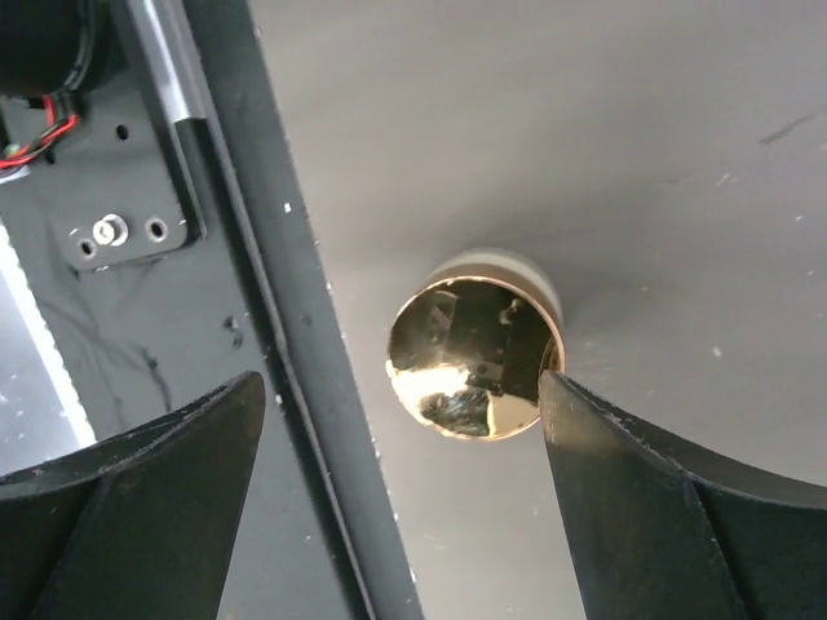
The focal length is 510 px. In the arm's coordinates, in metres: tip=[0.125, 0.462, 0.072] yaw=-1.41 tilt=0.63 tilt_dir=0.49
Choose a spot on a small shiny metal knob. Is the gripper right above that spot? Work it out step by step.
Small shiny metal knob: pixel (474, 339)
Going straight down, the gripper lands at: (410, 366)
Offset right in the picture ≈ 0.020 m
Offset up in the picture ≈ 0.012 m
Picture right, in the arm's axes = (cos(yaw), sin(yaw)) = (cos(-1.41), sin(-1.41)) = (0.160, -0.987)
Picture up, in the arm's axes = (-sin(yaw), cos(yaw)) = (0.987, 0.160)
Move = offset right × picture right + offset up × picture up = 0.020 × (0.160, -0.987) + 0.012 × (0.987, 0.160) = (0.015, -0.018) m
New position = tip + move = (0.125, 0.462) + (0.015, -0.018) = (0.140, 0.444) m
Distance to move = √(0.015² + (-0.018)²) = 0.023 m
Lined up (within 0.02 m)? 0.023 ≥ 0.02, so no
